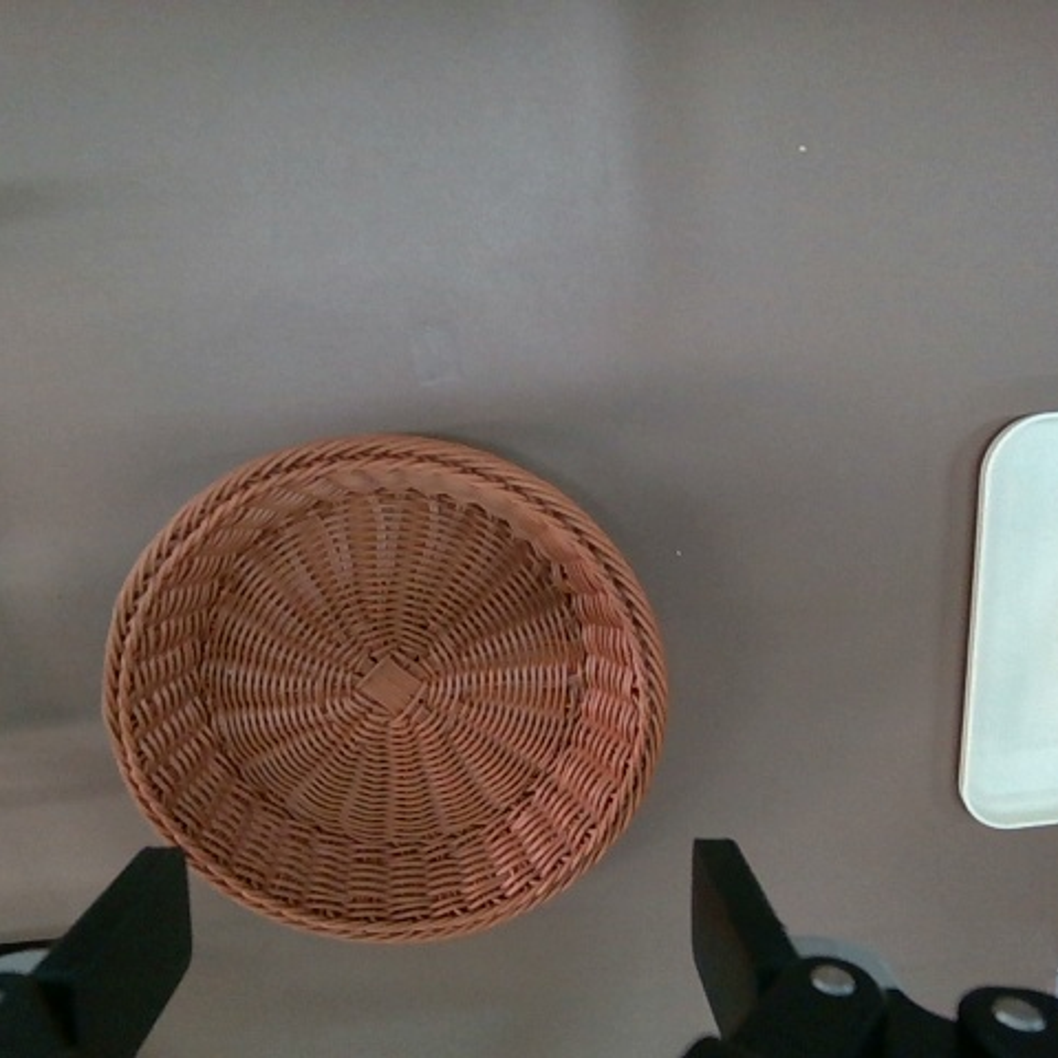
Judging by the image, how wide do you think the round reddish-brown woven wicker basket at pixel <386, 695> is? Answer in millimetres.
The round reddish-brown woven wicker basket at pixel <386, 695>: about 293 mm.
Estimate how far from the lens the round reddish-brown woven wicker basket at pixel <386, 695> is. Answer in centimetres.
The depth is 49.6 cm.
